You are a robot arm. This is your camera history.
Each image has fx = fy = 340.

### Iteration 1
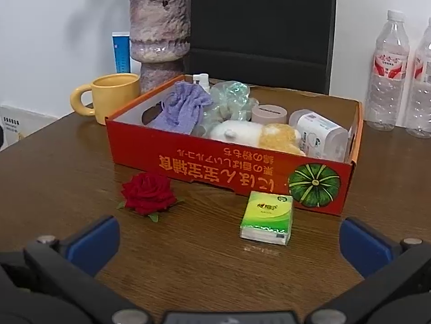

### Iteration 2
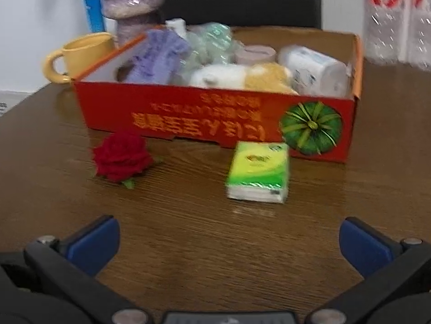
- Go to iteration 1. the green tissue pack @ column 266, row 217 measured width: 5.1 centimeters.
